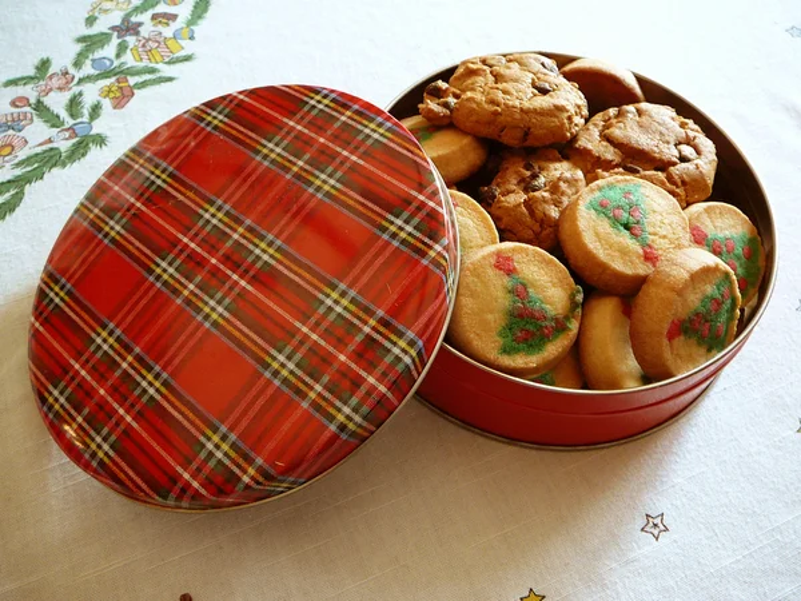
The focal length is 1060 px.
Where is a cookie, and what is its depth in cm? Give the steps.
Pixel: (507, 100)
Edges: (423, 94), (586, 107)
Span in the image = sqrt((586 - 423)**2 + (107 - 94)**2) = 164 px
Real span ~ 7.0 cm
Distance = focal length * real span / span in the image = 1060 * 7.0 / 164 = 45.2 cm
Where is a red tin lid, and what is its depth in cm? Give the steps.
Pixel: (242, 298)
Edges: (74, 458), (410, 138)
Span in the image = sqrt((410 - 74)**2 + (458 - 138)**2) = 464 px
Real span ~ 18.4 cm
Distance = focal length * real span / span in the image = 1060 * 18.4 / 464 = 42.0 cm
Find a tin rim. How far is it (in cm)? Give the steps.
Pixel: (702, 366)
Edges: (454, 64), (729, 353)
Span in the image = sqrt((729 - 454)**2 + (353 - 64)**2) = 399 px
Real span ~ 16.5 cm
Distance = focal length * real span / span in the image = 1060 * 16.5 / 399 = 43.8 cm
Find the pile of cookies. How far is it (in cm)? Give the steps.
Pixel: (584, 225)
Edges: (461, 64), (693, 366)
Span in the image = sqrt((693 - 461)**2 + (366 - 64)**2) = 381 px
Real span ~ 15.9 cm
Distance = focal length * real span / span in the image = 1060 * 15.9 / 381 = 44.2 cm
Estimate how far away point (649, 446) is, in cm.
45.5
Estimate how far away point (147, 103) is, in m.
0.58
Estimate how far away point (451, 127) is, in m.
0.47
